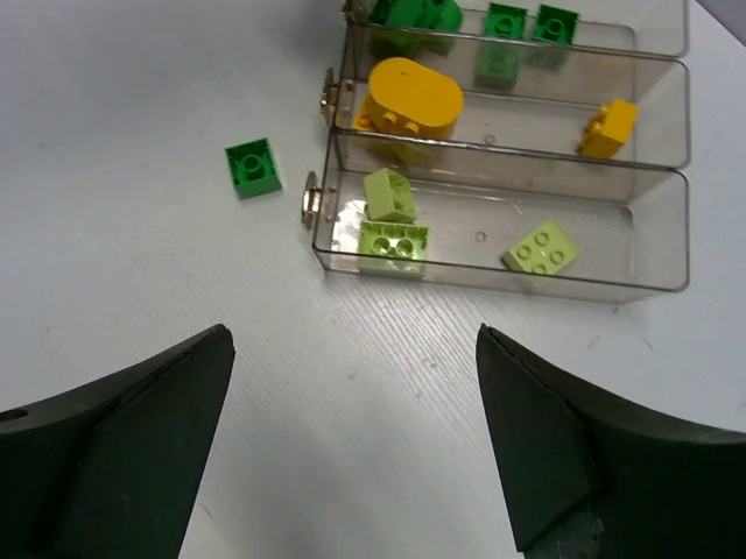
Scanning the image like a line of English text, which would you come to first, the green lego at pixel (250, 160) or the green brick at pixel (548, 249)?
The green lego
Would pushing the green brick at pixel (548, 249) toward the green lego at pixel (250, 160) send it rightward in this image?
No
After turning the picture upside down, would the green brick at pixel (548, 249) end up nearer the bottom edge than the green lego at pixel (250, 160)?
No
